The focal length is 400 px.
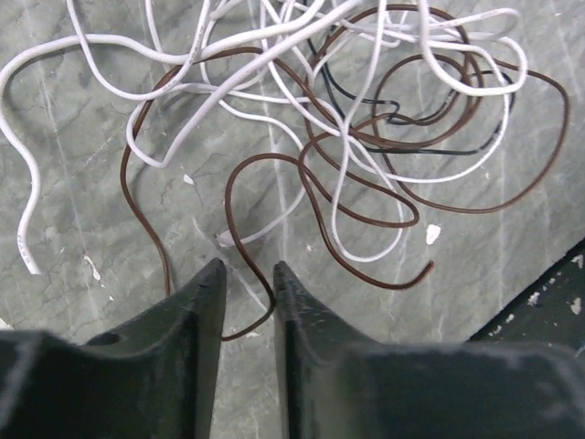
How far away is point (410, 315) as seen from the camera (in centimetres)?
21.0

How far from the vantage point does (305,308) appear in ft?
0.322

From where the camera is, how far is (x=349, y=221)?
0.602 ft

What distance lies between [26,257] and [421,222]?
0.172 m

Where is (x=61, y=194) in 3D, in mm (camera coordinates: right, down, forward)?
(-81, -9, 133)

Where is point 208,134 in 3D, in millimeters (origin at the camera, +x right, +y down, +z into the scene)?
(-32, -33, 150)

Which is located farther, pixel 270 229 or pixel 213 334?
pixel 270 229

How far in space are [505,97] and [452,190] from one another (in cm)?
5.3

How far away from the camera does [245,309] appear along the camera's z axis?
6.72 inches

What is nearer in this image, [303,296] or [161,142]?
[303,296]

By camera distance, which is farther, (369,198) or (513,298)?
(513,298)

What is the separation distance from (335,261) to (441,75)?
90 mm

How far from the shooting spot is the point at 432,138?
193 mm

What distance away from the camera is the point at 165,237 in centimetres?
15.1

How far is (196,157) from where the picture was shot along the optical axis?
150mm

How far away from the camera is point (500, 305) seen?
236 mm

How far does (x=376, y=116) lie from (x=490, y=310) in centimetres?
13.6

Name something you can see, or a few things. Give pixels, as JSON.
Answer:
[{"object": "brown cable", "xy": [229, 197]}]
